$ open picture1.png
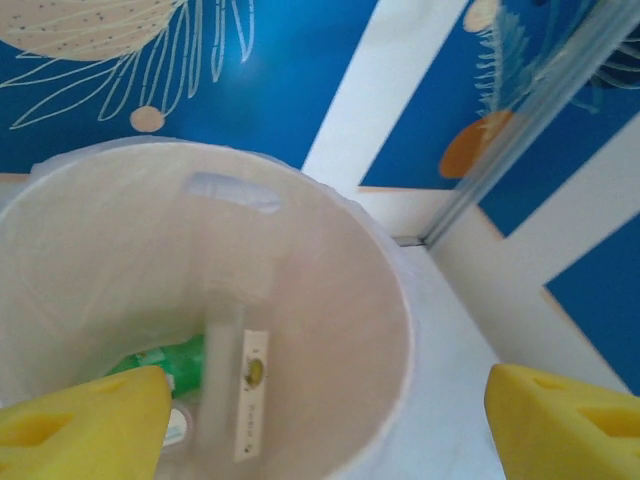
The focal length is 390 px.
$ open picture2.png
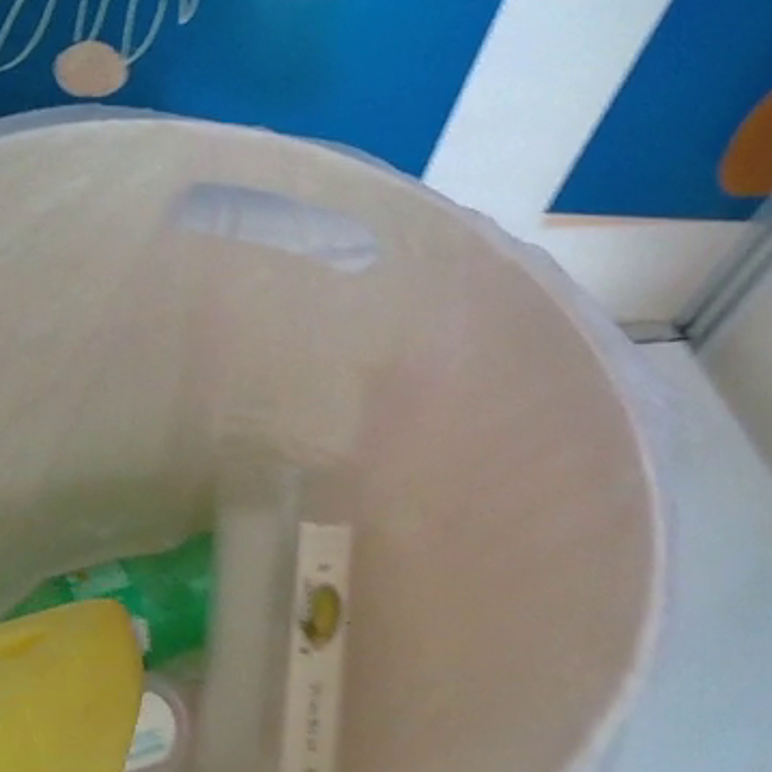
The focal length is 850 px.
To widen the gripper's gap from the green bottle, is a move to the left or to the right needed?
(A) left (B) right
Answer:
(B) right
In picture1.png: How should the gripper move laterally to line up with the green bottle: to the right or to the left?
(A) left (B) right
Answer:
(A) left
